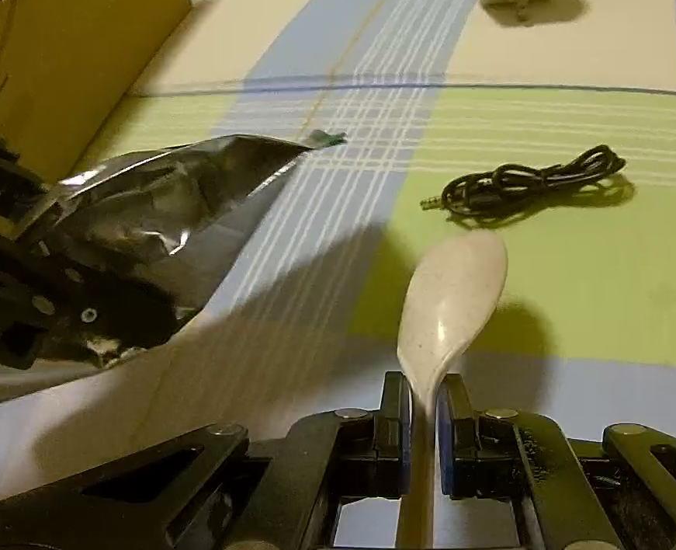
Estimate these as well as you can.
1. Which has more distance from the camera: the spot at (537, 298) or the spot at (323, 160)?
The spot at (323, 160).
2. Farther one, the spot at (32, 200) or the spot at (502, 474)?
The spot at (32, 200).
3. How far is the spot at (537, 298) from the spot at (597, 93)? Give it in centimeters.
14.5 centimeters.
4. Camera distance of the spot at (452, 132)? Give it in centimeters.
30.3 centimeters.
